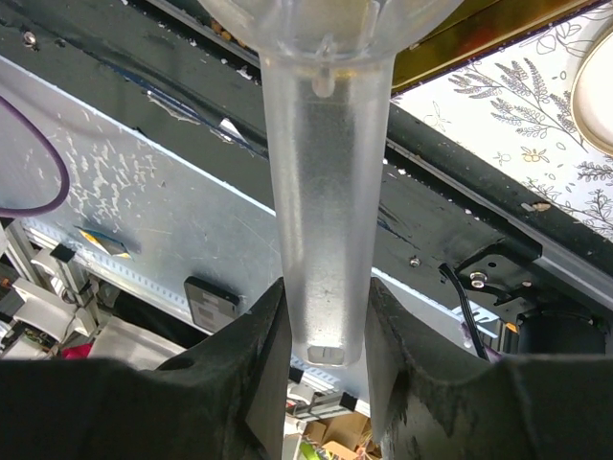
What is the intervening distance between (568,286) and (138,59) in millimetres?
367

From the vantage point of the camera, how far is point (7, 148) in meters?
0.496

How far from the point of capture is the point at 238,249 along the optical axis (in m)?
0.464

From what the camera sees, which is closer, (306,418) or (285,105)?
(285,105)

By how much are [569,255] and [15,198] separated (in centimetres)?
68.4

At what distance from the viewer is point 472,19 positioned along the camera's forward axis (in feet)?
0.606

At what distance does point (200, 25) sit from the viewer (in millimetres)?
281

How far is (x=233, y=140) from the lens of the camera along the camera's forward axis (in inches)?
12.96

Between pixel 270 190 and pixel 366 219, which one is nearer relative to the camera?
pixel 366 219

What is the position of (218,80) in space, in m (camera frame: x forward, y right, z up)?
(0.292, -0.061, 0.104)

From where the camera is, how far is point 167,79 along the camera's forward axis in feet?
1.027

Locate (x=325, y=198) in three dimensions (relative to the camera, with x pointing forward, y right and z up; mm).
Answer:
(89, 4, 7)

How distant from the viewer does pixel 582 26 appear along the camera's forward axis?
182mm

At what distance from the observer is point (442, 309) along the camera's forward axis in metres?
0.399

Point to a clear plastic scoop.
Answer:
(327,192)

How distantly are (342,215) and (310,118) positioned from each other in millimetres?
23

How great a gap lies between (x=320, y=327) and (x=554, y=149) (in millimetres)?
195

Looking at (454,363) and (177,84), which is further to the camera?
(177,84)
